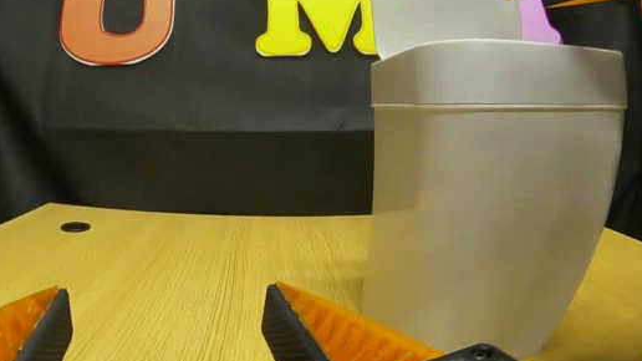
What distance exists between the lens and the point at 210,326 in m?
0.357

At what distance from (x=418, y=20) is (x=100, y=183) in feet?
2.171

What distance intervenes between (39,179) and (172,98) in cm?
36.0

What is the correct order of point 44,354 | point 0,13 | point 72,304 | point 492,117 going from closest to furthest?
point 44,354
point 492,117
point 72,304
point 0,13

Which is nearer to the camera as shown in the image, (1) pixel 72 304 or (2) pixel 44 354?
(2) pixel 44 354

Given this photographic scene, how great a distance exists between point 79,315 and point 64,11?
71.5 centimetres

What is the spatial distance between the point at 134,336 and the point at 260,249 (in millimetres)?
273

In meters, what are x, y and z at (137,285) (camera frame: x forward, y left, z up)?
(0.409, 0.199, -0.144)

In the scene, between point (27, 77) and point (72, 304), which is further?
point (27, 77)

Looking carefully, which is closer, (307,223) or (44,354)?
(44,354)

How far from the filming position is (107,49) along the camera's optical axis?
0.666m

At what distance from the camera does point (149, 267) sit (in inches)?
18.19

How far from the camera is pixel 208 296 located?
0.416m

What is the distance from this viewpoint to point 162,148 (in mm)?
700

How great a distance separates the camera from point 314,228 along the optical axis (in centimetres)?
68.5

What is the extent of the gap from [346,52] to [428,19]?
401 mm

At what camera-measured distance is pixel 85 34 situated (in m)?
0.652

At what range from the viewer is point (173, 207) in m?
0.733

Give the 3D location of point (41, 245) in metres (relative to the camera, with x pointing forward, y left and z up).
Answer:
(0.457, 0.382, -0.121)

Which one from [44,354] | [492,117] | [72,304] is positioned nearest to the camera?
[44,354]

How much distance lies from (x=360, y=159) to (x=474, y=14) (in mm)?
426

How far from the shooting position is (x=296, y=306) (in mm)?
143

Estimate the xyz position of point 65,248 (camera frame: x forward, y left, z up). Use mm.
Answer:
(467, 345, -121)
